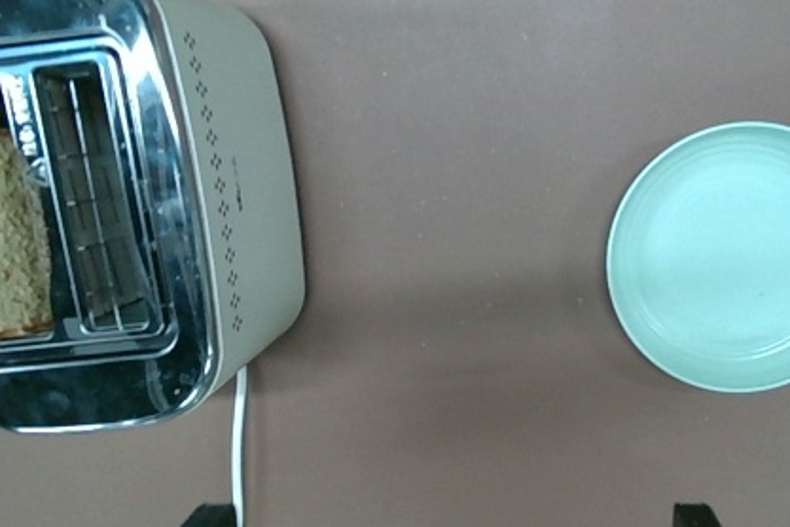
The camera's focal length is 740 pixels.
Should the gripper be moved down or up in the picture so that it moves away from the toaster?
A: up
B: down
B
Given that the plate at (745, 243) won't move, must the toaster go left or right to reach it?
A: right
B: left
A
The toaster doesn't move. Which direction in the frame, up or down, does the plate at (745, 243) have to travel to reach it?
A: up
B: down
A
